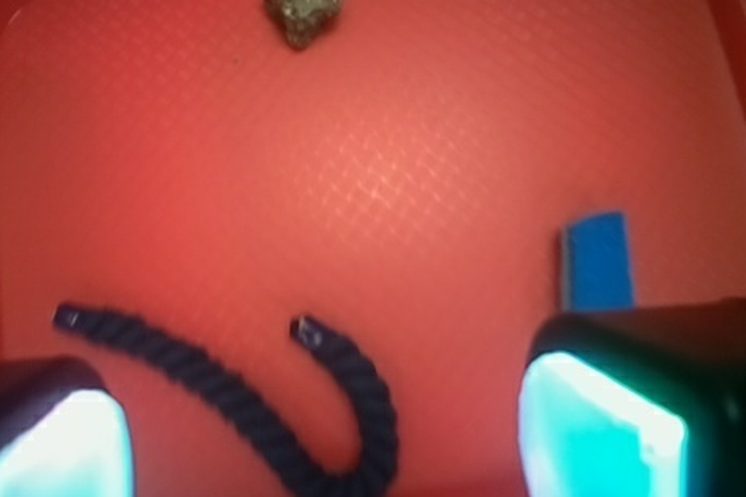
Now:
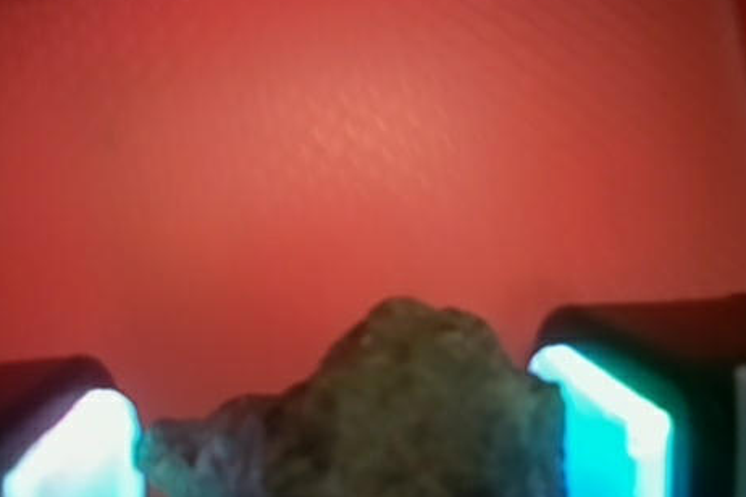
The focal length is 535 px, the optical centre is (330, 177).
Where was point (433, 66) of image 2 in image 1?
[468, 19]
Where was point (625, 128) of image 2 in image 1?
[618, 68]
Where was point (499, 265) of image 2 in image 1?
[519, 166]
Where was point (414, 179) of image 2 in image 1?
[453, 98]
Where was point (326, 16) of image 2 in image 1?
out of view
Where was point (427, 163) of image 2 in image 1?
[463, 87]
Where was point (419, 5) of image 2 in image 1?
out of view
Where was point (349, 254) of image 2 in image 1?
[402, 150]
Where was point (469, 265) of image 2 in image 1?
[495, 164]
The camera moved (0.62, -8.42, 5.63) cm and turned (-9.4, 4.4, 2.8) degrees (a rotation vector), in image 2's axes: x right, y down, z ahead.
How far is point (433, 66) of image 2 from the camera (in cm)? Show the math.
In image 1: (468, 19)
Lens distortion: small
Corrected for the turn = (468, 19) rotated by (9.4, -4.4, -2.8) degrees = (422, -85)
Disparity in y = -85 - 66 = -151 px
Pixels from centre = -85 - 177 = -262 px
Depth = (focal length × move down - pixels from centre × move ahead) / disparity = (535 × (-8.42) - (-262) × 5.63) / (-151) = (-4504.7 - (-1475.06)) / (-151) = -3029.64 / (-151) = 20.1 cm
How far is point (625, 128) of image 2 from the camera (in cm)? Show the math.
In image 1: (618, 68)
Lens distortion: small
Corrected for the turn = (618, 68) rotated by (9.4, -4.4, -2.8) degrees = (572, -35)
Disparity in y = -35 - 128 = -163 px
Pixels from centre = -35 - 177 = -212 px
Depth = (focal length × move down - pixels from centre × move ahead) / disparity = (535 × (-8.42) - (-212) × 5.63) / (-163) = (-4504.7 - (-1193.56)) / (-163) = -3311.14 / (-163) = 20.3 cm
